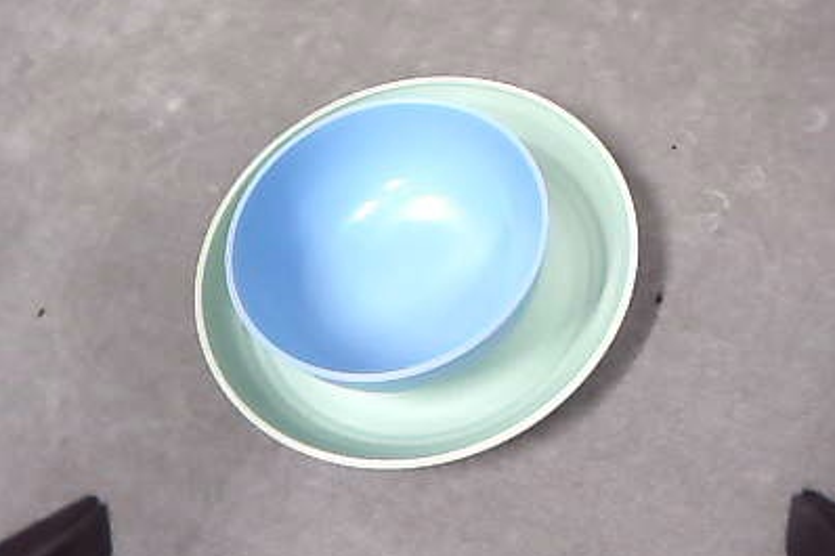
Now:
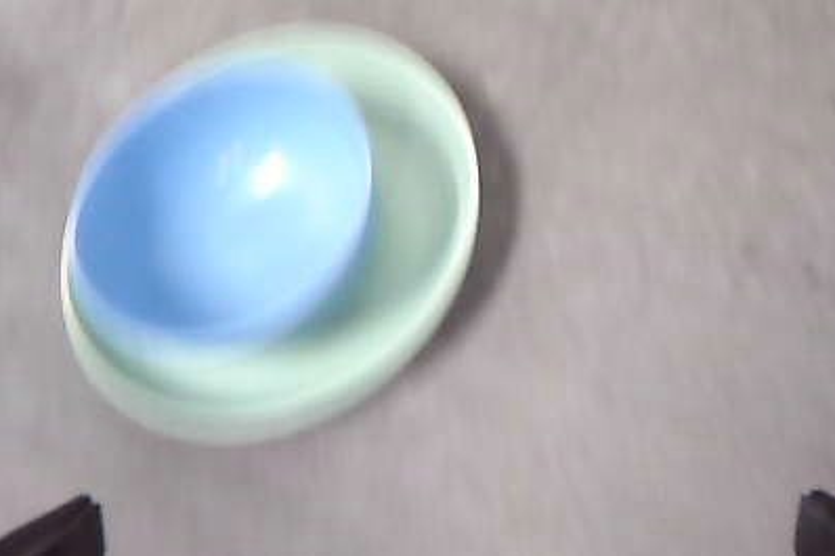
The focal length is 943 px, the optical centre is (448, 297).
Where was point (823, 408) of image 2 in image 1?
[676, 420]
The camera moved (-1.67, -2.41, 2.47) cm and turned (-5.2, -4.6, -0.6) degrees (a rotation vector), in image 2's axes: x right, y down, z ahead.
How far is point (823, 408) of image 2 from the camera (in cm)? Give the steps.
In image 1: (676, 420)
Lens distortion: small
With the camera's turn undone = (676, 420) rotated by (5.2, 4.6, 0.6) degrees = (755, 338)
Disparity in y = 338 - 408 = -70 px
Pixels from centre = 338 - 297 = 41 px
Depth = (focal length × move down - pixels from centre × move ahead) / disparity = (943 × (-2.41) - 41 × 2.47) / (-70) = (-2272.63 - 101.27) / (-70) = -2373.9 / (-70) = 33.9 cm
